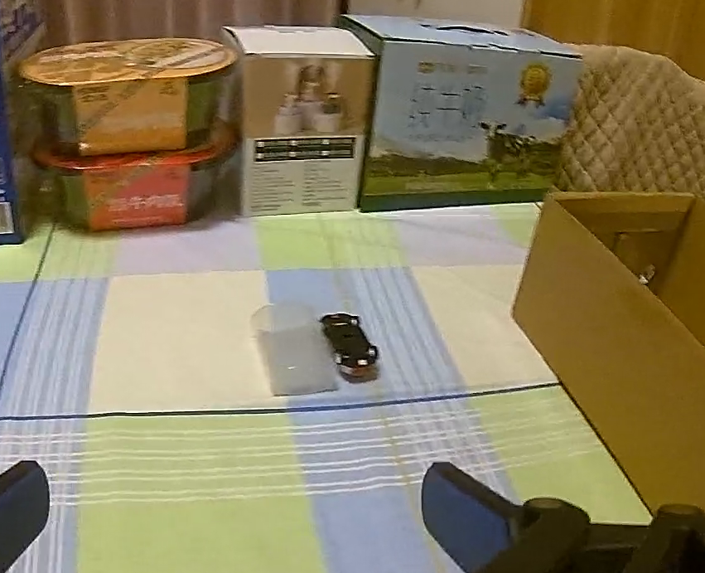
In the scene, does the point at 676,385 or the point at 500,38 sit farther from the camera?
the point at 500,38

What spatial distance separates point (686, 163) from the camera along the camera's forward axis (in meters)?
0.936

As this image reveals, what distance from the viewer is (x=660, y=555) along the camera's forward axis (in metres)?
0.076

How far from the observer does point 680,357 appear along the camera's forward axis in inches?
14.67

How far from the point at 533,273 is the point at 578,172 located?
0.419 m

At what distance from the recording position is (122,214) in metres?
0.584

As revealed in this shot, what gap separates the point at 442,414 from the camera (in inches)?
18.28

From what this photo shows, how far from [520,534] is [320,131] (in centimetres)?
57.3

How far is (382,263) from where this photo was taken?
621mm

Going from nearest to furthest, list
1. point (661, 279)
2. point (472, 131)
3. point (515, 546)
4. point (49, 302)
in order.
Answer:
point (515, 546), point (49, 302), point (661, 279), point (472, 131)

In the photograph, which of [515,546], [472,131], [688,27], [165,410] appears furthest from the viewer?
[688,27]

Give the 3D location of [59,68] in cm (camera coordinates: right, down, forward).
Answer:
(-26.2, -20.6, 50.0)

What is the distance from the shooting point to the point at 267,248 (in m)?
0.613

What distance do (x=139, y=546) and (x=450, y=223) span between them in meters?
0.498

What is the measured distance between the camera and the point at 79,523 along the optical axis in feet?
1.096

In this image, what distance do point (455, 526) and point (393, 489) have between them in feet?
0.981

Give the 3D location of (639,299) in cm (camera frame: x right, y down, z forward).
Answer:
(20.6, 0.7, 40.8)

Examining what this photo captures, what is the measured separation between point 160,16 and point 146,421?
127.0 centimetres

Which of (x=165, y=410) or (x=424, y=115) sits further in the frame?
(x=424, y=115)

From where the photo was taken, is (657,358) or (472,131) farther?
(472,131)

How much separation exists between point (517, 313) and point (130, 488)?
0.373 m

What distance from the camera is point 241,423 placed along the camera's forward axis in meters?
0.427

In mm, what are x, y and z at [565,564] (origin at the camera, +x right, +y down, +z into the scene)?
(33, 39, 81)
